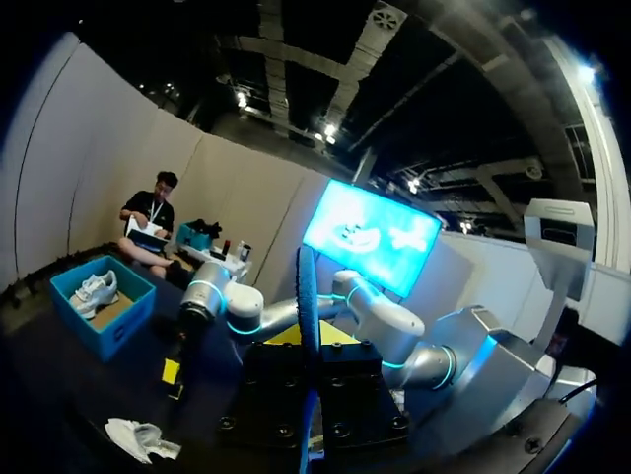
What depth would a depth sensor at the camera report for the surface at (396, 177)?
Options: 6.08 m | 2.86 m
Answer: 6.08 m
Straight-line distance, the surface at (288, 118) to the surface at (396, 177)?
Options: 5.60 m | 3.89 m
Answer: 3.89 m
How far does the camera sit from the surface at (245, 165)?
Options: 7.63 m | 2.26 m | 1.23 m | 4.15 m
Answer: 2.26 m
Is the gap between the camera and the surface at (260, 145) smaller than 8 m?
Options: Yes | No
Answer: Yes
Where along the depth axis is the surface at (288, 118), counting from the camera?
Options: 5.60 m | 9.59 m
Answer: 5.60 m
